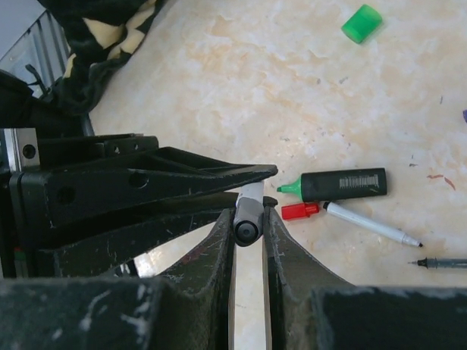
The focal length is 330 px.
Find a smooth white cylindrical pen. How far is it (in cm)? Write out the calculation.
Position in the image: (342, 213)
Endpoints: (323, 205), (422, 245)
Apparent size = sqrt((422 - 323)^2 + (245 - 205)^2) = 107 px
Physical size: about 8.5 cm
Depth = focal length * physical size / apparent size = 330 * 8.5 / 107 = 26.2 cm
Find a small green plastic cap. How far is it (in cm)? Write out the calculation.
Position in the image: (364, 22)
Endpoints: (353, 14), (371, 32)
Apparent size = sqrt((371 - 353)^2 + (32 - 14)^2) = 25 px
Physical size: about 2.5 cm
Depth = focal length * physical size / apparent size = 330 * 2.5 / 25 = 33.0 cm
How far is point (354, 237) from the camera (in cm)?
28.3
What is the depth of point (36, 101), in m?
0.46
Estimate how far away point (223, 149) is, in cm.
37.0
